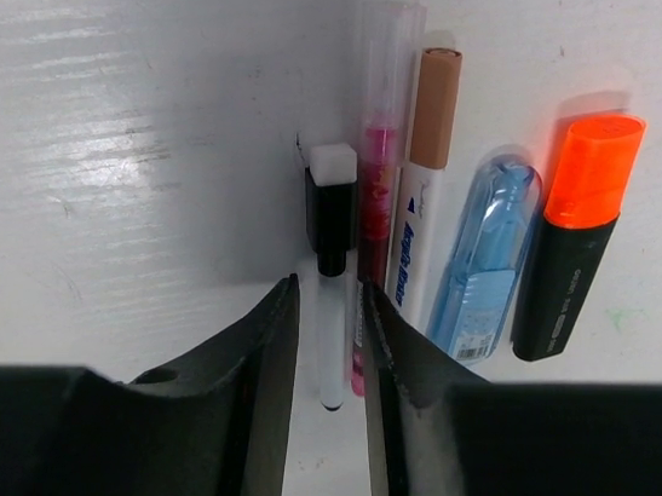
Say whether the point at (222, 185) sits closer to the lens than the point at (102, 46) does. True or false? Answer: false
Depth-wise, which is further back, the point at (295, 407) or the point at (588, 144)? Answer: the point at (295, 407)
distance camera the point at (126, 278)
(in cm) Answer: 14.1 centimeters
Depth estimate for the point at (495, 139), please. (in cm) Answer: 14.3 centimeters
I want to know how far the point at (222, 185) is from the point at (588, 144). (in cm) Answer: 10.7 centimeters
